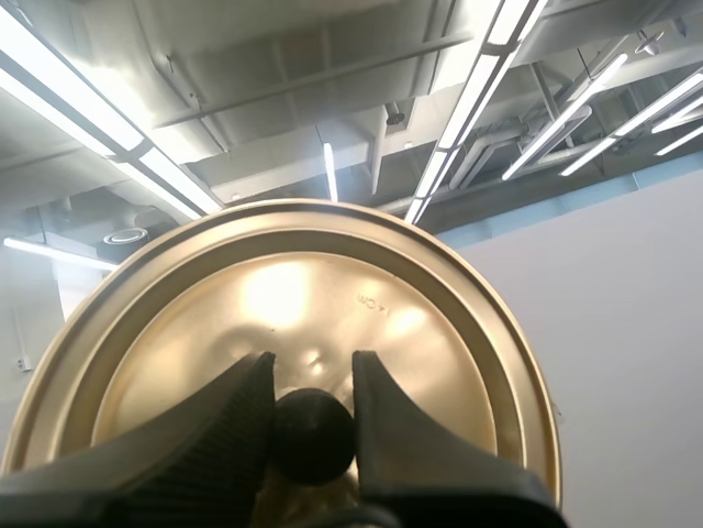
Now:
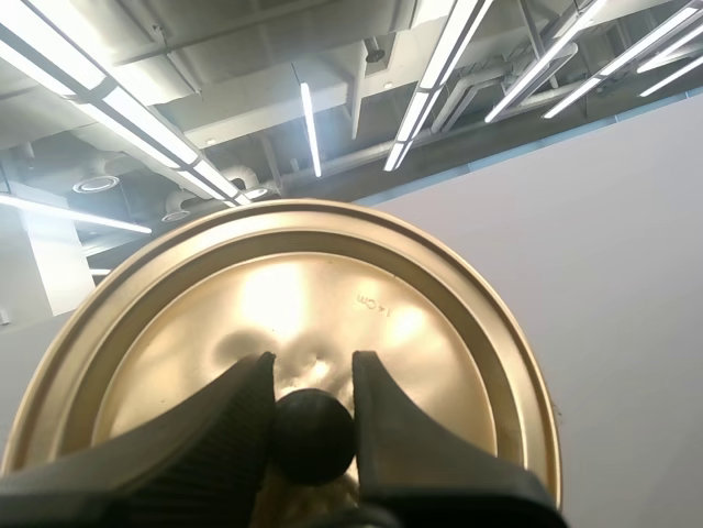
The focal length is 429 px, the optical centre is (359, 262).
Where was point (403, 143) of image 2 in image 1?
[422, 199]
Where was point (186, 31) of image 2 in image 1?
[220, 98]
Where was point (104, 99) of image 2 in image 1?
[140, 158]
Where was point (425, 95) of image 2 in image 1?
[444, 154]
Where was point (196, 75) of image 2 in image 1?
[226, 136]
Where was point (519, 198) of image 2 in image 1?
[540, 264]
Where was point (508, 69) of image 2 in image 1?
[523, 130]
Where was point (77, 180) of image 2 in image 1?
[108, 232]
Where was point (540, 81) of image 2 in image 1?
[557, 141]
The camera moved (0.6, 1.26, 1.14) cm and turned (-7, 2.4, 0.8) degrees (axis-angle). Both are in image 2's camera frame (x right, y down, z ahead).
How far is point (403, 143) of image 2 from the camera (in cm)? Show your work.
In image 1: (422, 199)
Lens distortion: small
Corrected for the turn = (422, 199) rotated by (7, -2.4, -0.8) degrees = (404, 144)
Disparity in x = 404 - 403 = 1 px, too small to triangulate
Estimated depth ~ 444.3 cm
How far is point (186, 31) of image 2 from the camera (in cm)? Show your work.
In image 1: (220, 98)
Lens distortion: small
Corrected for the turn = (220, 98) rotated by (7, -2.4, -0.8) degrees = (188, 34)
Disparity in y = 34 - 31 = 3 px, too small to triangulate
Estimated depth ~ 192.9 cm
